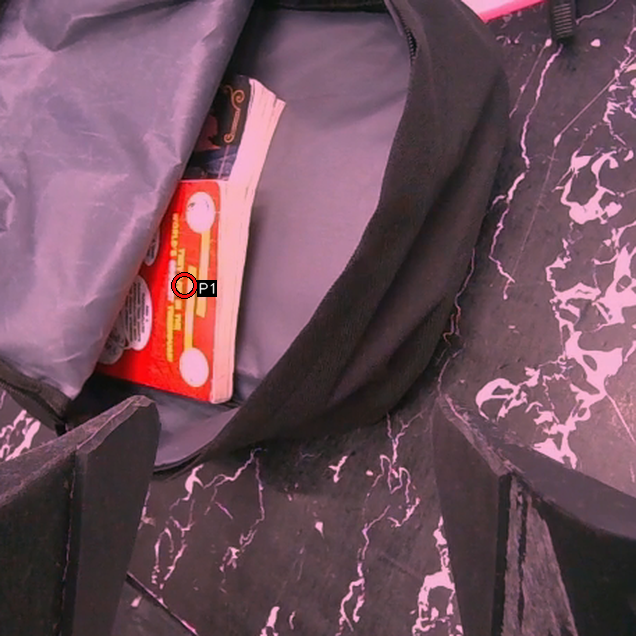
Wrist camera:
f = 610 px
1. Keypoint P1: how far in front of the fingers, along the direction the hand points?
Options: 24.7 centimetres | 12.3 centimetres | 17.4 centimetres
17.4 centimetres
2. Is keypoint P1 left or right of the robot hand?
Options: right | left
left
